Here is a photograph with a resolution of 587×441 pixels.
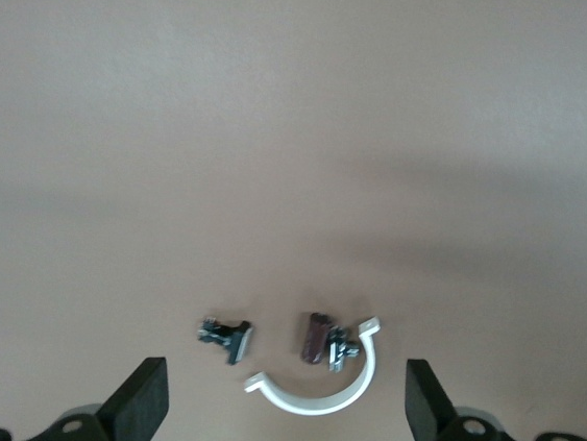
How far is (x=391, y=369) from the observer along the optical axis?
546 mm

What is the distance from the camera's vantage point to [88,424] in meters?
0.11

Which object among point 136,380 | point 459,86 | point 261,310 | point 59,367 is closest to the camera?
point 136,380

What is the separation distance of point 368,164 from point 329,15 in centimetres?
16.9

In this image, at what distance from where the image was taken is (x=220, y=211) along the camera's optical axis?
504mm

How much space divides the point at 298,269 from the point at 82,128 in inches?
12.15

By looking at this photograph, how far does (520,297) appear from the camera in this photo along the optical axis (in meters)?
0.51

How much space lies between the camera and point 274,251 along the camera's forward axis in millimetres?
514

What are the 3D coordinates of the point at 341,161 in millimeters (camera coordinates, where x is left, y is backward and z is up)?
(-57, -481, 71)

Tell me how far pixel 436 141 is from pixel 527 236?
0.17 m

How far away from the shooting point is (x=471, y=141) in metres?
0.47

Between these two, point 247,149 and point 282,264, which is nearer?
point 247,149

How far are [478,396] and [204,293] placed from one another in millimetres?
406

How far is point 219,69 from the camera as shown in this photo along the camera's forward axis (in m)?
0.46

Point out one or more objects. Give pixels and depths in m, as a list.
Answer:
- table (286, 391): 0.563 m

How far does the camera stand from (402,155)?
47.6 cm

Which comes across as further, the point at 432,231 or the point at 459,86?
the point at 432,231

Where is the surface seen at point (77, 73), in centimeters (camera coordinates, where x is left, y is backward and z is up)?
(24.6, -47.2, 16.8)
